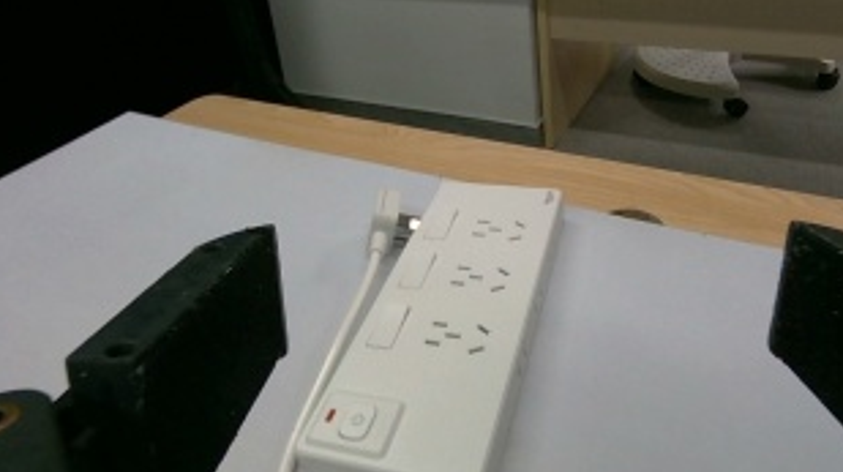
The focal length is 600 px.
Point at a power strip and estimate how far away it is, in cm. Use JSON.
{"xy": [402, 440], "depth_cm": 25.4}
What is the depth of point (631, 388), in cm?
29.2
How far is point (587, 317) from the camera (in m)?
0.334
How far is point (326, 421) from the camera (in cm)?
26.5
